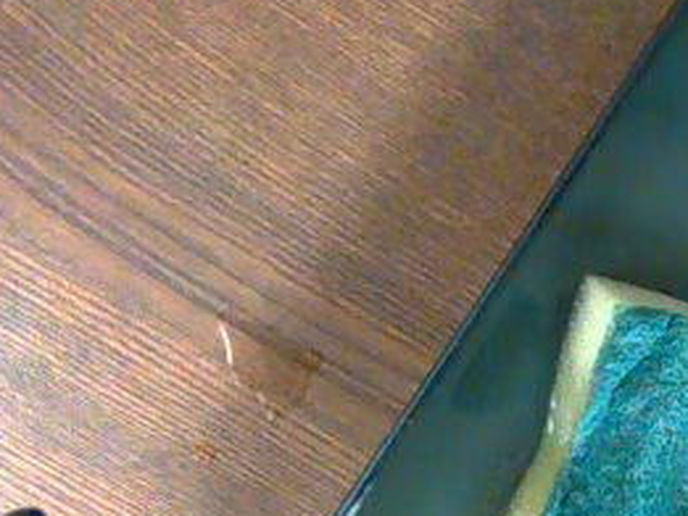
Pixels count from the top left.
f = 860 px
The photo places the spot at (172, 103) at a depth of 10 in.
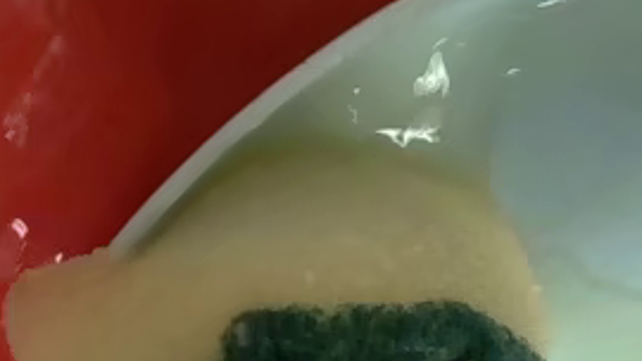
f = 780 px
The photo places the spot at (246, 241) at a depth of 3 in.
